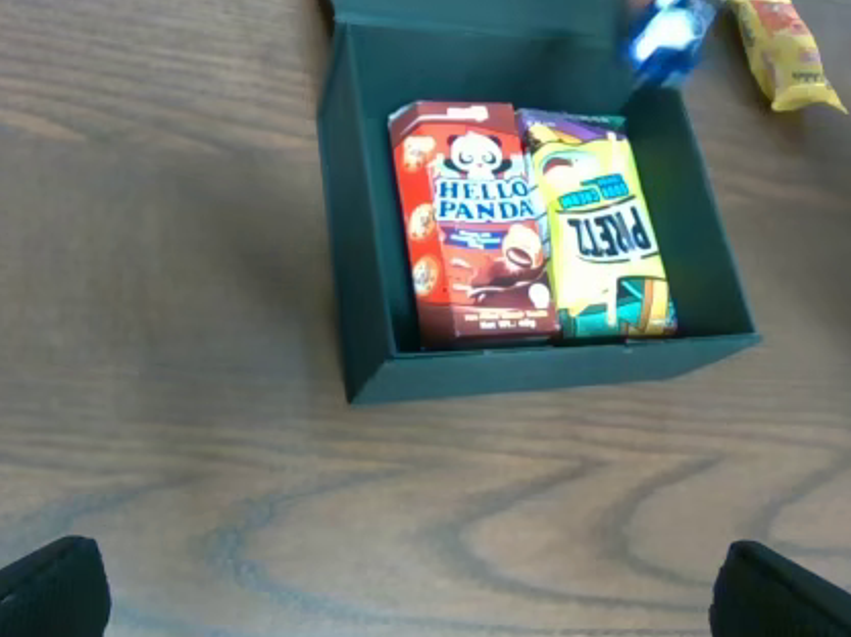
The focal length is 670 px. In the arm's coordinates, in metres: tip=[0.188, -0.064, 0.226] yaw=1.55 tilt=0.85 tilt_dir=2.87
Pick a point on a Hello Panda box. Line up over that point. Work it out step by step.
Hello Panda box: pixel (470, 203)
Where the gripper would land: (265, 583)
Error right in the picture ≈ 0.088 m
Error up in the picture ≈ 0.191 m
Picture right, in the arm's axes = (cos(yaw), sin(yaw)) = (cos(1.55), sin(1.55)) = (0.021, 1.000)
Picture up, in the arm's axes = (-sin(yaw), cos(yaw)) = (-1.000, 0.021)
Move = error right × picture right + error up × picture up = 0.088 × (0.021, 1.000) + 0.191 × (-1.000, 0.021) = (-0.189, 0.092) m
New position = tip + move = (0.188, -0.064) + (-0.189, 0.092) = (-0.001, 0.028) m
Length of the move = √((-0.189)² + 0.092²) = 0.210 m
Lined up before the move (within 0.02 m)? 0.210 ≥ 0.02, so no
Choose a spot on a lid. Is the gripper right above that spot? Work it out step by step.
Lid: pixel (556, 3)
Where the gripper would land: (265, 583)
Error right in the picture ≈ 0.142 m
Error up in the picture ≈ 0.332 m
Picture right, in the arm's axes = (cos(yaw), sin(yaw)) = (cos(1.55), sin(1.55)) = (0.021, 1.000)
Picture up, in the arm's axes = (-sin(yaw), cos(yaw)) = (-1.000, 0.021)
Move = error right × picture right + error up × picture up = 0.142 × (0.021, 1.000) + 0.332 × (-1.000, 0.021) = (-0.329, 0.149) m
New position = tip + move = (0.188, -0.064) + (-0.329, 0.149) = (-0.141, 0.085) m
Length of the move = √((-0.329)² + 0.149²) = 0.361 m
Lined up (within 0.02 m)? 0.361 ≥ 0.02, so no
